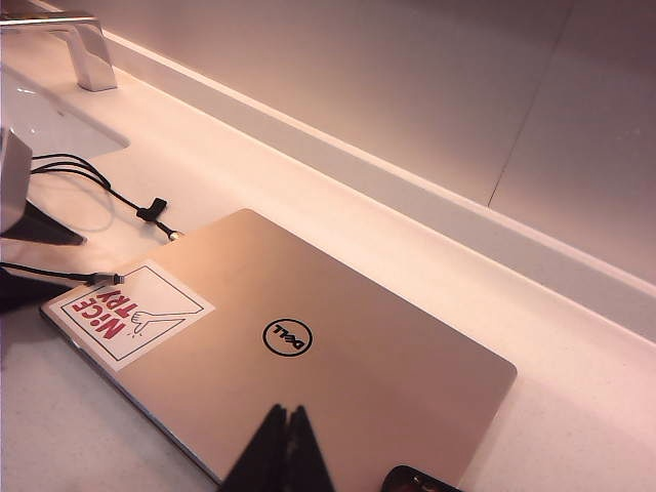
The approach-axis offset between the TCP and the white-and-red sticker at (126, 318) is 8.6 inches.
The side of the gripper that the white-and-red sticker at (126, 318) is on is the left.
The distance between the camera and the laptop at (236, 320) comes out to 15.1 inches.
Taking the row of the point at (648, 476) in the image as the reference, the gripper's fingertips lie above it.
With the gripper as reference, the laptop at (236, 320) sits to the left.
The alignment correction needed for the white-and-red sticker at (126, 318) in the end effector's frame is 6.2 inches to the left and 6.3 inches down.
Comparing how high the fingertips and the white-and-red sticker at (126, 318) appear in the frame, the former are lower.
